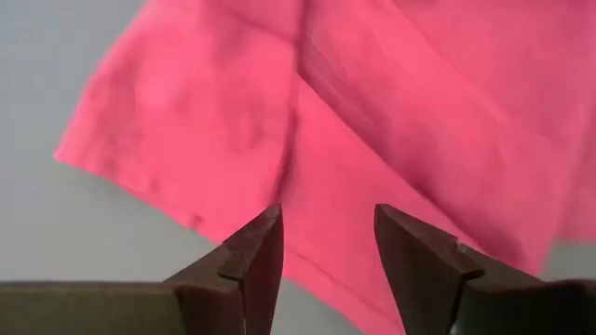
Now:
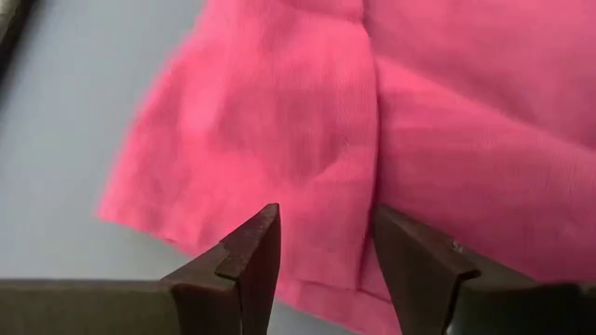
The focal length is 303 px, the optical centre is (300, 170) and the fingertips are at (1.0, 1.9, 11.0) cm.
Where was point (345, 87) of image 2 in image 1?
[271, 96]
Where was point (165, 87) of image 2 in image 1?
[121, 59]
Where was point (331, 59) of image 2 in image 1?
[266, 70]
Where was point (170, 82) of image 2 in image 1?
[126, 55]
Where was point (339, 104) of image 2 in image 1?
[267, 109]
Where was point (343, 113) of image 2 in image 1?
[269, 116]
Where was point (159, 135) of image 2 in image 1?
[115, 99]
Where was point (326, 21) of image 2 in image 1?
[266, 37]
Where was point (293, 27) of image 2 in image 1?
[240, 37]
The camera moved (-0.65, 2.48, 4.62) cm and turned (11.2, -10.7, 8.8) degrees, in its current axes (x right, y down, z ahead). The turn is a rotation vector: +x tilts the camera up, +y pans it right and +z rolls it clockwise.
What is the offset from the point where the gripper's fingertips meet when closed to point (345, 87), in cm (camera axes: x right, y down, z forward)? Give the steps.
Match in image 1: (271, 96)
Lens distortion: small
Without the rotation = (271, 96) rotated by (-11.2, 10.7, -8.8) degrees = (322, 158)
Shift in y = 158 − 87 = 71 px
Pixels from centre = 158 − 170 = -12 px
Depth = (focal length × move down − pixels from centre × move ahead) ÷ shift = (303 × 2.48 − (-12) × 4.62) ÷ 71 = (751.44 − (-55.44)) ÷ 71 = 806.88 ÷ 71 = 11.4 cm
Right of the camera = (x − centre x) × depth ÷ focal length = (345 − 300) × 11.4 ÷ 303 = 1.7 cm
Down from the camera = (y − centre y) × depth ÷ focal length = (87 − 170) × 11.4 ÷ 303 = -3.1 cm
From the fingertips = (right, down, depth) − fingertips = (1.7, -3.1, 11.4) − (1.0, 1.9, 11.0) = (0.7, -5.0, 0.4) cm
Between the fingers? no
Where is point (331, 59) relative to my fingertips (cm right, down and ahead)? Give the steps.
Match in image 1: (266, 70)
Lens distortion: small
Without the rotation = (266, 70) rotated by (-11.2, 10.7, -8.8) degrees = (313, 135)
Shift in y = 135 − 59 = 76 px
Pixels from centre = 135 − 170 = -35 px
Depth = (focal length × move down − pixels from centre × move ahead) ÷ shift = (303 × 2.48 − (-35) × 4.62) ÷ 76 = (751.44 − (-161.7)) ÷ 76 = 913.14 ÷ 76 = 12.0 cm
Right of the camera = (x − centre x) × depth ÷ focal length = (331 − 300) × 12.0 ÷ 303 = 1.2 cm
Down from the camera = (y − centre y) × depth ÷ focal length = (59 − 170) × 12.0 ÷ 303 = -4.4 cm
From the fingertips = (right, down, depth) − fingertips = (1.2, -4.4, 12.0) − (1.0, 1.9, 11.0) = (0.2, -6.3, 1.0) cm
Between the fingers? no
